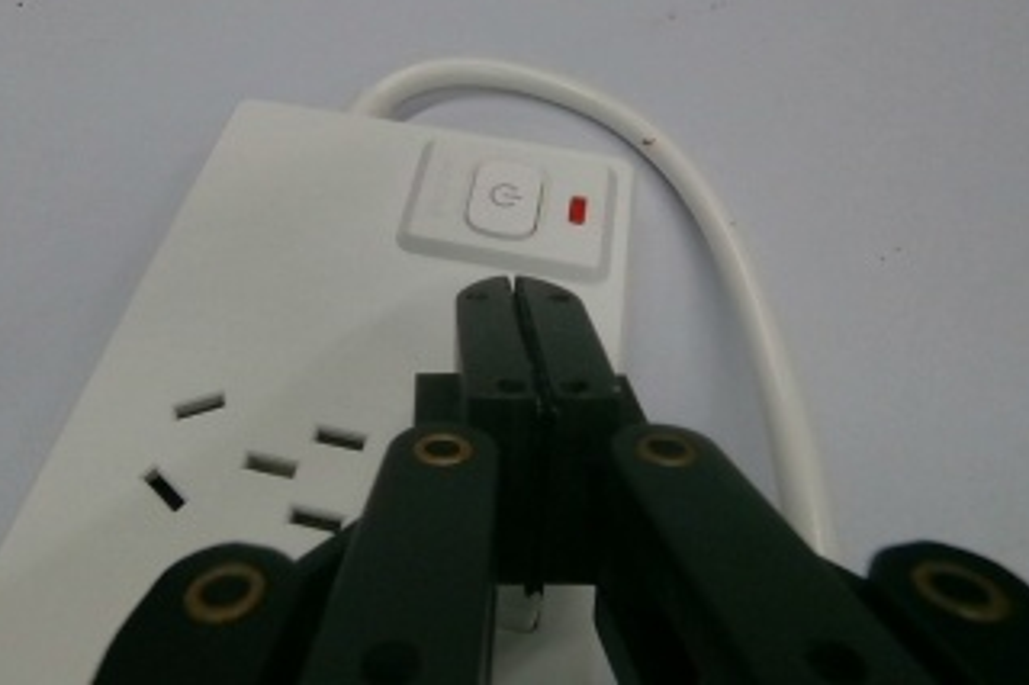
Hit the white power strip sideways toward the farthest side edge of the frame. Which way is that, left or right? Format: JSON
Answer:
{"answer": "right"}
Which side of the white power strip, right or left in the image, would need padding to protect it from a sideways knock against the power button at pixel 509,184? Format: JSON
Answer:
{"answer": "right"}
